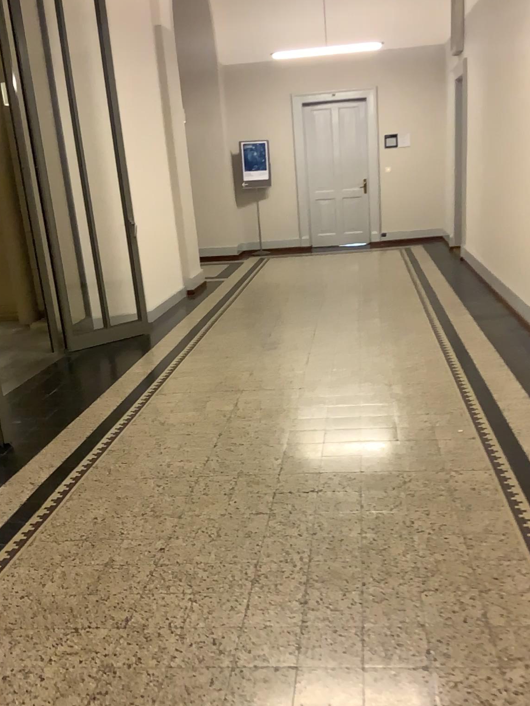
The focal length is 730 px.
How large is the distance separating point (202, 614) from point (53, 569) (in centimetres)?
72

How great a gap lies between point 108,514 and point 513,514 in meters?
1.77

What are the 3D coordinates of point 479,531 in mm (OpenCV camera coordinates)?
(854, 712, 2896)

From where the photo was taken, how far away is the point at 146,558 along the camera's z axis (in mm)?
2910

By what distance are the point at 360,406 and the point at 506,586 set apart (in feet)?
6.53

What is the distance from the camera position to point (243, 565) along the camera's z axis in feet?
9.19

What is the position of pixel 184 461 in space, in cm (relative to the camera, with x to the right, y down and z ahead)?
(-42, 57, 383)

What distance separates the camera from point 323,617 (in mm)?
2431

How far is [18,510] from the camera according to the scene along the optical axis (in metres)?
3.40

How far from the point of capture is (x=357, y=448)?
3821 millimetres

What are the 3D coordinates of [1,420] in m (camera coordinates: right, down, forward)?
(-1.67, 0.43, 4.67)

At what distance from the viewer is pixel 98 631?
8.07 feet

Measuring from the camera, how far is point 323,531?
301 cm

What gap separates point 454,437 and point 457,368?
1.19m

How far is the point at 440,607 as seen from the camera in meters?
2.42

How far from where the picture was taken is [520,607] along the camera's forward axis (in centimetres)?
237
